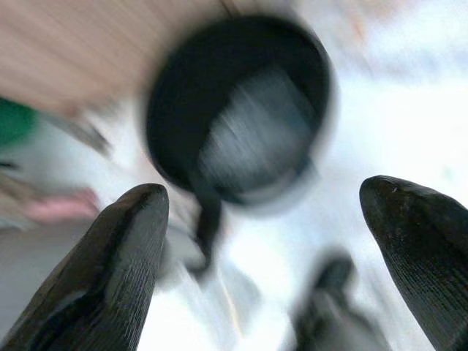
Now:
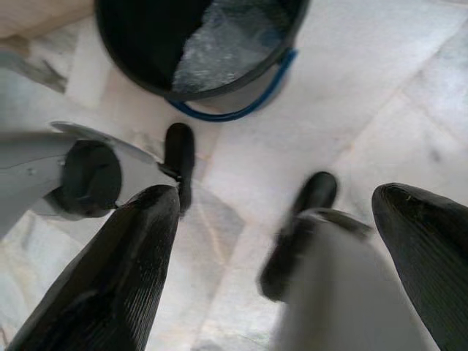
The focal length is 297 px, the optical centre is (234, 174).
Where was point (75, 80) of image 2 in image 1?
[121, 146]
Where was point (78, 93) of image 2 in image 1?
[121, 159]
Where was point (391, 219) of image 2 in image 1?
on the gripper
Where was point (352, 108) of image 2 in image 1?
hidden
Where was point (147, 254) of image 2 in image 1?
on the gripper
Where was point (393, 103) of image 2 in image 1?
hidden
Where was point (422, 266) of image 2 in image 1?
on the gripper
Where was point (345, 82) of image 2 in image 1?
hidden
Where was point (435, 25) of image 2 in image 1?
out of view
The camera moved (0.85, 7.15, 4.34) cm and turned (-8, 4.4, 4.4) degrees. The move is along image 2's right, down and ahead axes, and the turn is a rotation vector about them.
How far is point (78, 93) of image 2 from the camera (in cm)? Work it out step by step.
Match in image 1: (121, 159)
Lens distortion: small
With the camera's turn undone = (121, 159) rotated by (8, -4.4, -4.4) degrees = (90, 126)
Disparity in y = 126 - 93 = 33 px
Pixels from centre = 126 - 174 = -48 px
Depth = (focal length * move down - pixels from centre * move ahead) / disparity = (297 * 7.15 - (-48) * 4.34) / 33 = (2123.55 - (-208.32)) / 33 = 2331.87 / 33 = 70.7 cm
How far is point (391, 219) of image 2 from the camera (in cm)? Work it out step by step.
Match in image 1: it moves with the camera, so can't triangulate
Depth: about 8.9 cm
